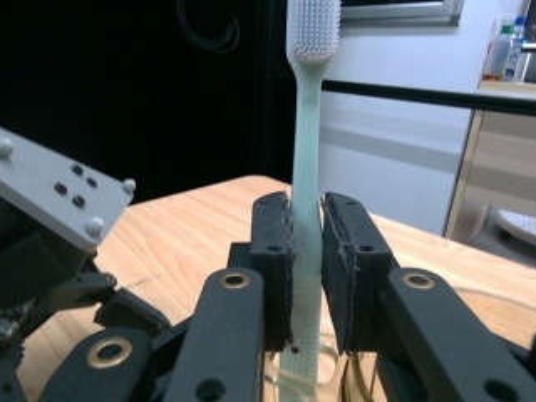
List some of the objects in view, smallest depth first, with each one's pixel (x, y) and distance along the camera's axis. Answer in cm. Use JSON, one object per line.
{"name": "clear plastic bottle", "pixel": [498, 54], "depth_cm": 124.2}
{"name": "clear plastic bottle", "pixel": [518, 30], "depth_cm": 131.0}

